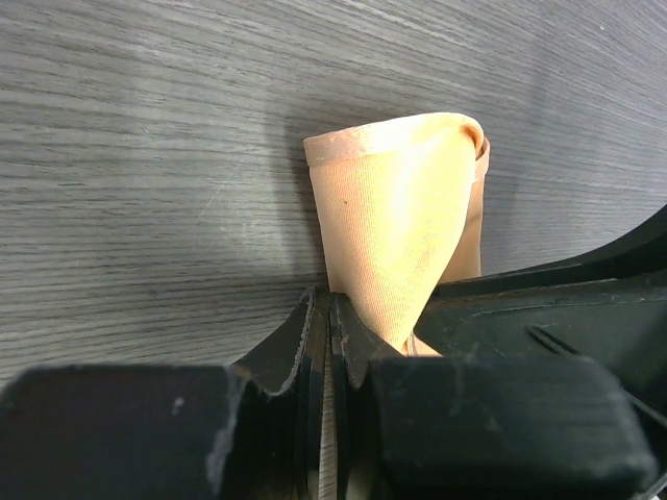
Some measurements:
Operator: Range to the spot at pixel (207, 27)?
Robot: 0.116 m
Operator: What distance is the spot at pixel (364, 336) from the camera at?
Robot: 0.100 m
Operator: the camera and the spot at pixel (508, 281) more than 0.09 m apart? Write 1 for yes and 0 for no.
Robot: 1
